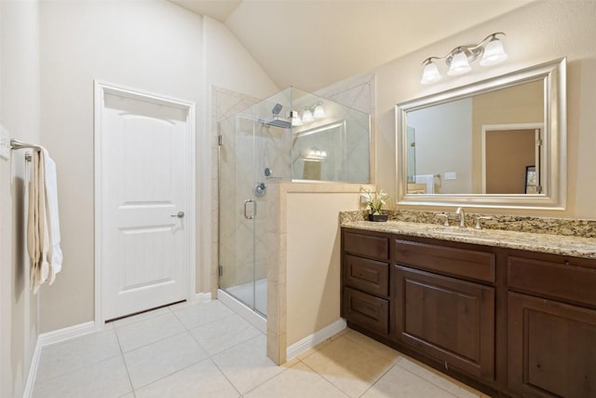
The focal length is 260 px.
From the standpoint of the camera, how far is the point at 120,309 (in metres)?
2.26

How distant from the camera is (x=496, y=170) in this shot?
1.79 m

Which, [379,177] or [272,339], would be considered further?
[379,177]

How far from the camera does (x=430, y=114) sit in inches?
81.9

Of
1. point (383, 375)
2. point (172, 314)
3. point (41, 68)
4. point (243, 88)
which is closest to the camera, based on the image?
point (383, 375)

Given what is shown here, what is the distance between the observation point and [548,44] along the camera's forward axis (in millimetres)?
1569

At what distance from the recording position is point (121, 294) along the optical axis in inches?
89.2

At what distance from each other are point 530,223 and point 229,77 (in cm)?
296

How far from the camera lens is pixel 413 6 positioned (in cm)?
191

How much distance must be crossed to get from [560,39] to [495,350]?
1.83m

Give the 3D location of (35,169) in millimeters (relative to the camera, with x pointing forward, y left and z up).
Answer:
(1320, 1352, 154)

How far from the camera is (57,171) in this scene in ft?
6.28

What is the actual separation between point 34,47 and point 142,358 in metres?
2.21

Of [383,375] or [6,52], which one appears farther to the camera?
[383,375]

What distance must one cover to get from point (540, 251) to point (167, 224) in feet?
9.02

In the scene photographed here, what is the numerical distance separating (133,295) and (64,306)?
47 centimetres

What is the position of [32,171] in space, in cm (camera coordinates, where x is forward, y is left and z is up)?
(131, 136, 14)

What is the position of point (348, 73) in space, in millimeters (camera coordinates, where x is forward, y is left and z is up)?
(2625, -520, 1289)

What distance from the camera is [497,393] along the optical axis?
54.2 inches

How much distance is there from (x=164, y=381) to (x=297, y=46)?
3.03 metres

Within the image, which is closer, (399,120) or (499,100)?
(499,100)

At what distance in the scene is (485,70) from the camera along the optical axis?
180cm

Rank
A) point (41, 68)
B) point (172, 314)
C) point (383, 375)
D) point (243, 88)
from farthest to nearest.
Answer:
point (243, 88) → point (172, 314) → point (41, 68) → point (383, 375)
